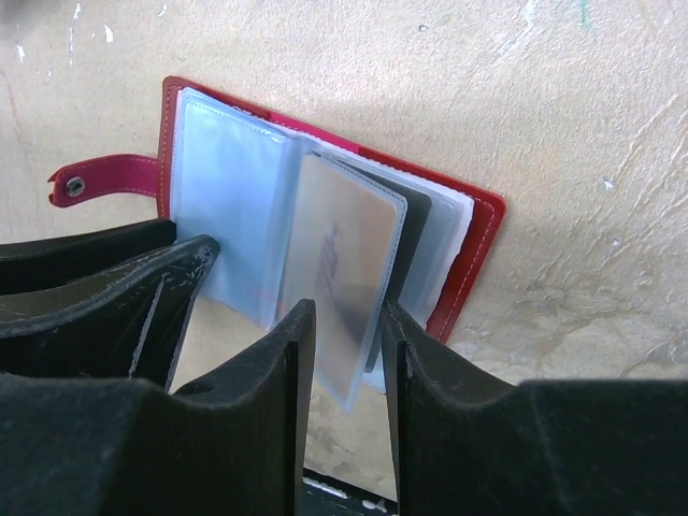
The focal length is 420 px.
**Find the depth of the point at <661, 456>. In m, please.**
0.031 m

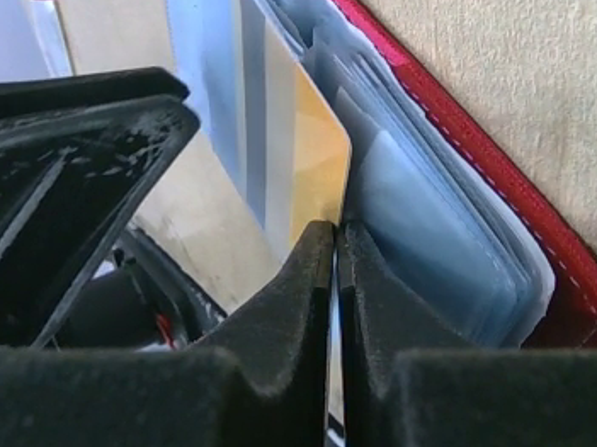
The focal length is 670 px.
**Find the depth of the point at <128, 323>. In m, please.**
0.484 m

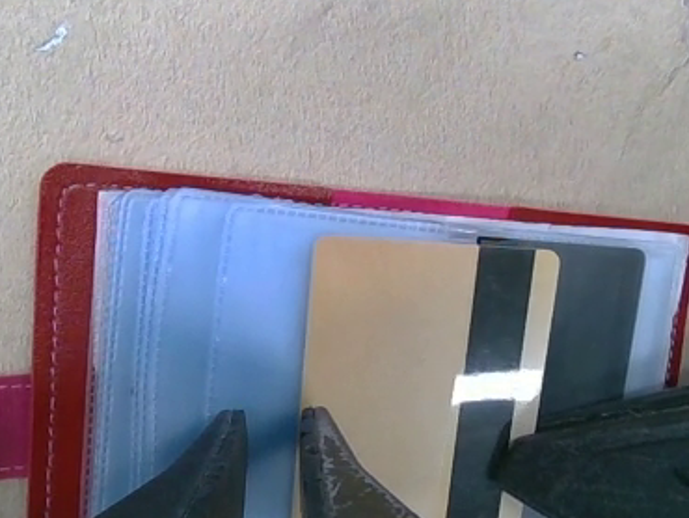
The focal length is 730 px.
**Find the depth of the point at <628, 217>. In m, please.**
0.187 m

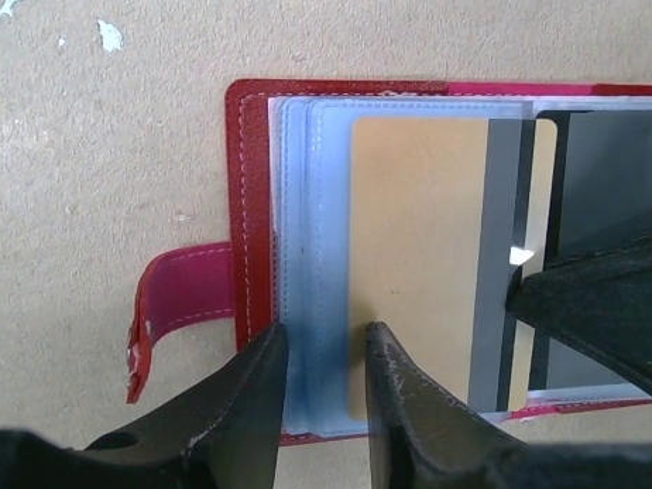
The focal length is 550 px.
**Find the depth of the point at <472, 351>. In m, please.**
0.156 m

